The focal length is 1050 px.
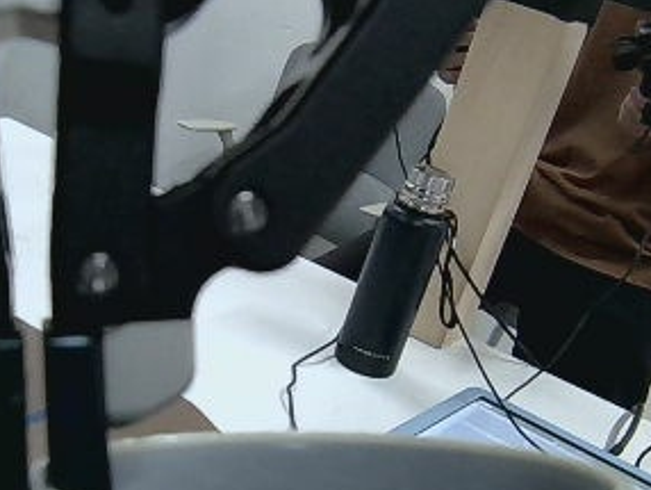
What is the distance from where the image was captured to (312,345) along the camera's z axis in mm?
1181

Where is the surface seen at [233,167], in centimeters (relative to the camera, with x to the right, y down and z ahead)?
(-1.2, -1.0, 13.3)

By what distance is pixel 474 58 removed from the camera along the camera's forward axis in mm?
1219

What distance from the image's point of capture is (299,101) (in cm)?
13.4

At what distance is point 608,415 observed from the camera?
1237mm

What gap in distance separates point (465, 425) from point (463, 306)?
0.28 metres

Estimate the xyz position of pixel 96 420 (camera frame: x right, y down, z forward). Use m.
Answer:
(-0.030, 0.023, 0.134)

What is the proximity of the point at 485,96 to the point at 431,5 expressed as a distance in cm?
110.5

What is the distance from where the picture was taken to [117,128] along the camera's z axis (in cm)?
12.9

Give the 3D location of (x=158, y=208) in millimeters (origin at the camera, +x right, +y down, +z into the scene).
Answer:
(-21, -5, 133)

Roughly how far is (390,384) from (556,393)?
23.2cm

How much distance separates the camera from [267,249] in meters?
0.14

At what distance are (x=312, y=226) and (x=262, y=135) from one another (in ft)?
0.04

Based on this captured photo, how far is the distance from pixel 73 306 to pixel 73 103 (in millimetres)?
25

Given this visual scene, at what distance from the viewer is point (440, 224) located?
3.637 ft

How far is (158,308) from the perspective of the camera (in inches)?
5.32

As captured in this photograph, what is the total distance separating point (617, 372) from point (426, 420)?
0.66 m

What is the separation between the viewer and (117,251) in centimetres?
13.2
